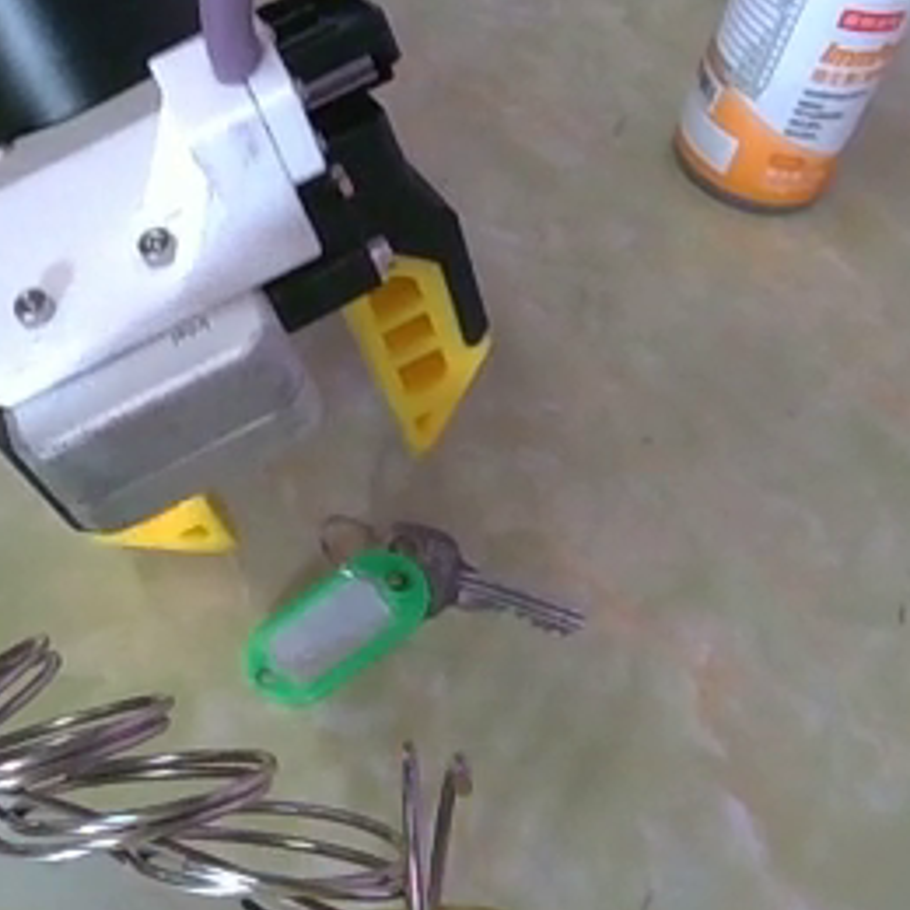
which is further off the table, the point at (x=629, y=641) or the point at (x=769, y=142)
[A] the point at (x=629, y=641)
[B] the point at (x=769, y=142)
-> B
